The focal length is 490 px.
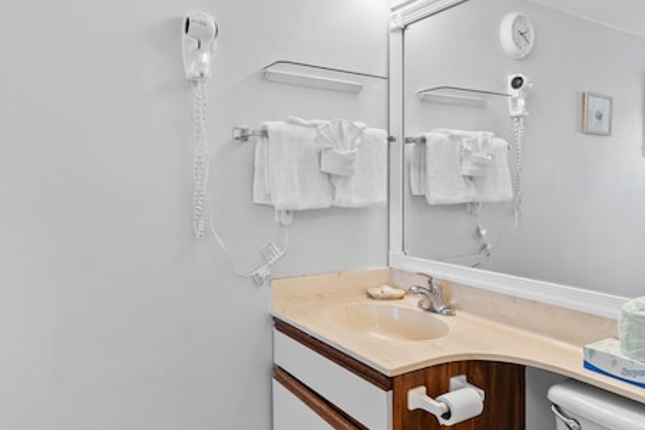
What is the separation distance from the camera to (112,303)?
1.61 m

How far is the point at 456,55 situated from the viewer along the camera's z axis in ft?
5.96

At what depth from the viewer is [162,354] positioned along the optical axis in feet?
5.52

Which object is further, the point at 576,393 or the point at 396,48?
the point at 396,48

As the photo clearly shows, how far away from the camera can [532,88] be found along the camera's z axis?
1.54 meters

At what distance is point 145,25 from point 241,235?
0.76 m

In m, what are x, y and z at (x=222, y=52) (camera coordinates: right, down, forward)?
(-0.34, -0.57, 1.75)

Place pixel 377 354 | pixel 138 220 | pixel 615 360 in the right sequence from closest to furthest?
pixel 615 360, pixel 377 354, pixel 138 220

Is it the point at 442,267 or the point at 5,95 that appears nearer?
the point at 5,95

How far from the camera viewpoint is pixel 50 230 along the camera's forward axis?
1.52 m

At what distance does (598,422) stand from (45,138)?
1.68m

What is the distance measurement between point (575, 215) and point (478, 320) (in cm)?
50

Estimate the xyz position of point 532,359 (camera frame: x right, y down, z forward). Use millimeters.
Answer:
(573, 393, 1278)

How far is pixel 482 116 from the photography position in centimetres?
172

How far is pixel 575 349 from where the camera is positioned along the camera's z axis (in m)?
1.34

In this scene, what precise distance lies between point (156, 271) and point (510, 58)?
138 centimetres

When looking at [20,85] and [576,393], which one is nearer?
[576,393]

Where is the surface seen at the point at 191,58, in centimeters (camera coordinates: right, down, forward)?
(-43, -51, 165)

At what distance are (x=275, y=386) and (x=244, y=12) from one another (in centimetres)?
137

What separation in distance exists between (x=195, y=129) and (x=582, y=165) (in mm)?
1254

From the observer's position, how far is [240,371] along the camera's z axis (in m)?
1.81

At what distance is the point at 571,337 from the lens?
1.38 meters

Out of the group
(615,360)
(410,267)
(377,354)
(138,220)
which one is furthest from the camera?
(410,267)
